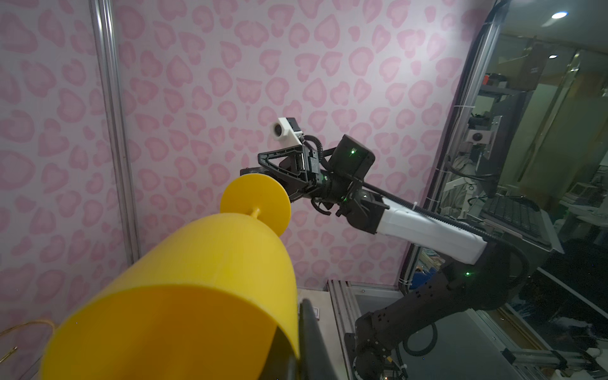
Where along the depth axis is point (405,170), counting from the camera?
0.723m
In this photo, does point (59,222) lie less than 1m from the point the shot was taken from? Write 1 for yes and 0 for no.
1
Which is closest to the camera between point (276,16) and point (399,133)?
point (276,16)
the depth at point (404,13)?
0.587m
Is it point (470,264) or point (416,136) that's farther from the camera?
point (416,136)
Give the 3D distance separating point (470,264) and point (404,13).
0.619m
